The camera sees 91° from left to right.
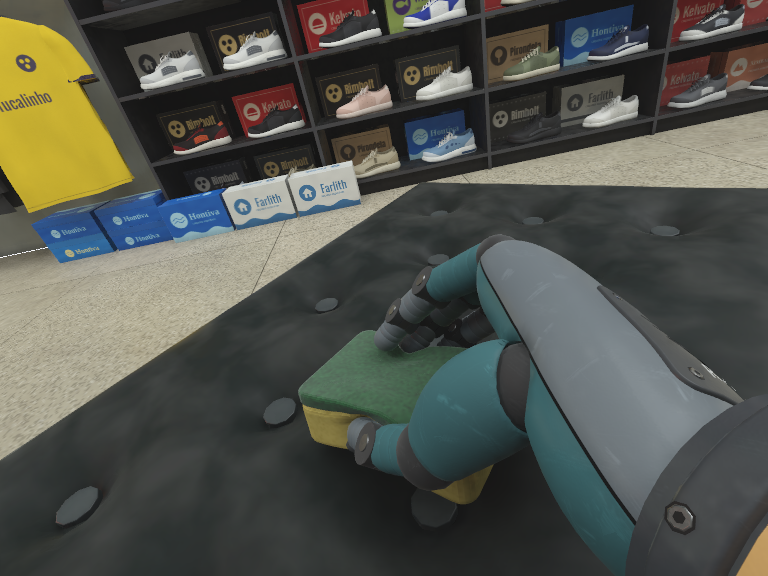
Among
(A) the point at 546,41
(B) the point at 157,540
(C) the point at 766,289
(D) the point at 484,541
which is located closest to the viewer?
(D) the point at 484,541

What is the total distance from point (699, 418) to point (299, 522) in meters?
0.172

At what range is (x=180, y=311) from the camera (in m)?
1.329

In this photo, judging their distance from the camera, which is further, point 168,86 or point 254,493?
point 168,86

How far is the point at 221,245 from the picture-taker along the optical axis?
1823 mm

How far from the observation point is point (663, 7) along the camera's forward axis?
5.664ft

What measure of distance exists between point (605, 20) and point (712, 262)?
2198 millimetres

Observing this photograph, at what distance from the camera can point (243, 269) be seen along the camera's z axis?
5.021 ft

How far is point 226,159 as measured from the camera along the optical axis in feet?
7.190

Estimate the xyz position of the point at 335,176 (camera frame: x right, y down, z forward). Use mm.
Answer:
(-240, -551, 1856)

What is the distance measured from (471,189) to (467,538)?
0.439 meters

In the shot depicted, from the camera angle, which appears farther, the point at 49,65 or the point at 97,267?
the point at 97,267

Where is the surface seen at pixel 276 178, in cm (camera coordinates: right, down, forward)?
(-55.0, -56.0, 192.2)

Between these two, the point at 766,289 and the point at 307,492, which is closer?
the point at 307,492

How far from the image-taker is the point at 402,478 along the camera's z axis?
20.2 centimetres

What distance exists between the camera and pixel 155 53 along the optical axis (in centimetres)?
181.5

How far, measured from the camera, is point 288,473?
20.1 cm

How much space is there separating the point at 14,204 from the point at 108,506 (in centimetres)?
257.0

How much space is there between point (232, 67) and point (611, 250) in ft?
6.289

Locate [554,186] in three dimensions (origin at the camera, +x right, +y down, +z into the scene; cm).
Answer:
(21.3, -12.7, 47.0)

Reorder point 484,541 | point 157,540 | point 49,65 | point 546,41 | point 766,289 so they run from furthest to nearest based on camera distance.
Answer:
1. point 546,41
2. point 49,65
3. point 766,289
4. point 157,540
5. point 484,541

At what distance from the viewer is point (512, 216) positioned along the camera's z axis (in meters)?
0.447

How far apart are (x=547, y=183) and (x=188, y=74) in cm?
172.1
